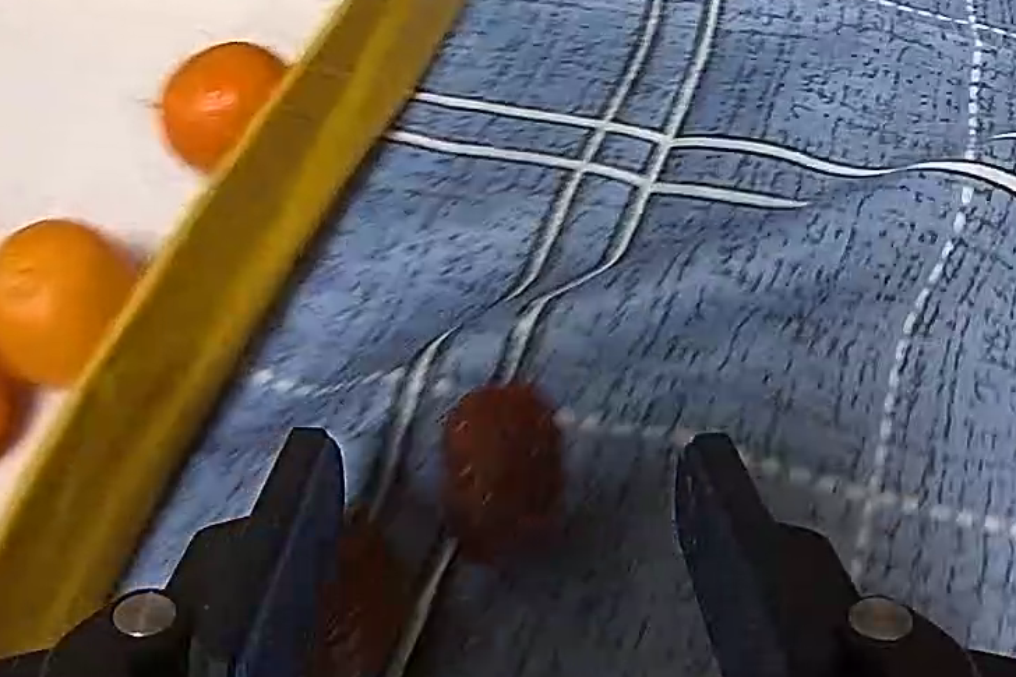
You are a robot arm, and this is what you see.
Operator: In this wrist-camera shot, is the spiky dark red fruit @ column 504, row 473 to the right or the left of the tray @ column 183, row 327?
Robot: right
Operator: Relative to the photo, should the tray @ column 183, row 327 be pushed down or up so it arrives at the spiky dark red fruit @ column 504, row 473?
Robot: down
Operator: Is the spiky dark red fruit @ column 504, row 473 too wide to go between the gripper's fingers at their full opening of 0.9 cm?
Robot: yes
